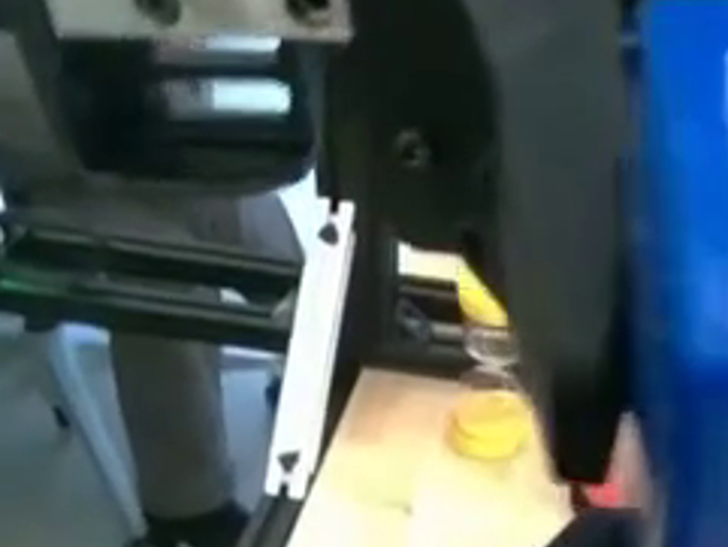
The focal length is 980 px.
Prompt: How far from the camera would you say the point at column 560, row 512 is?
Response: 19.1 in

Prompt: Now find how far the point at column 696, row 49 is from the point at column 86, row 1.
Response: 4.2 in

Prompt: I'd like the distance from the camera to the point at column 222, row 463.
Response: 56.3 in

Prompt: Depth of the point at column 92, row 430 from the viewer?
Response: 61.1 in

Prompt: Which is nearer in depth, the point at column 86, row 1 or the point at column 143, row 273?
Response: The point at column 86, row 1

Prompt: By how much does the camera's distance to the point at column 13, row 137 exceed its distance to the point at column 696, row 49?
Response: 21.3 in

